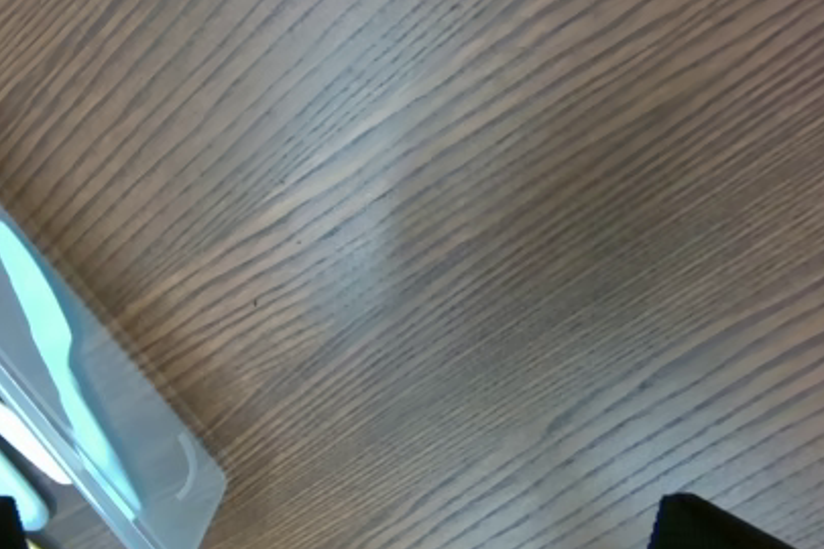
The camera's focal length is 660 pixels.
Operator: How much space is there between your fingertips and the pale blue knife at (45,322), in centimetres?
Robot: Approx. 28.4 centimetres
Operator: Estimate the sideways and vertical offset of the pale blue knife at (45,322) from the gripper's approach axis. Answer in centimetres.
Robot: Left by 14.7 centimetres, then down by 8.9 centimetres
